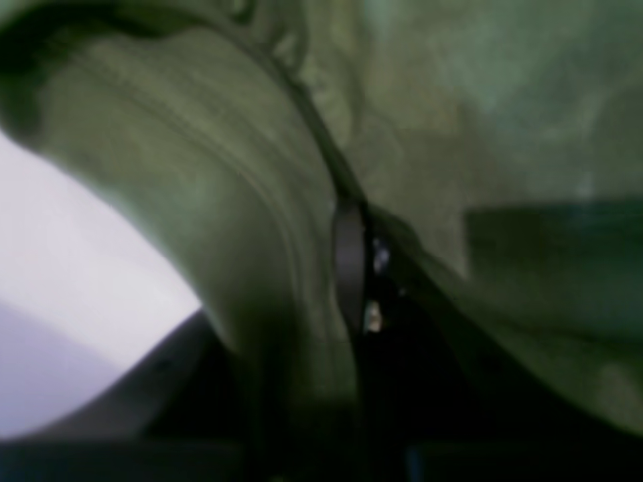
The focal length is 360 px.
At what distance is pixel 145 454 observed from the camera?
39 mm

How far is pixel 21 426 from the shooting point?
0.659 feet

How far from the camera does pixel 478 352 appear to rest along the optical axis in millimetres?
65

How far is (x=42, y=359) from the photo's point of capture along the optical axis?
0.175 meters

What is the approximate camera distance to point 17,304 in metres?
0.167

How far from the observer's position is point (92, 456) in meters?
0.039

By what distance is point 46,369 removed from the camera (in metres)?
0.177

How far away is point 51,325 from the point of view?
0.537ft

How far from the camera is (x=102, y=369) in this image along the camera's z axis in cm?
16.2
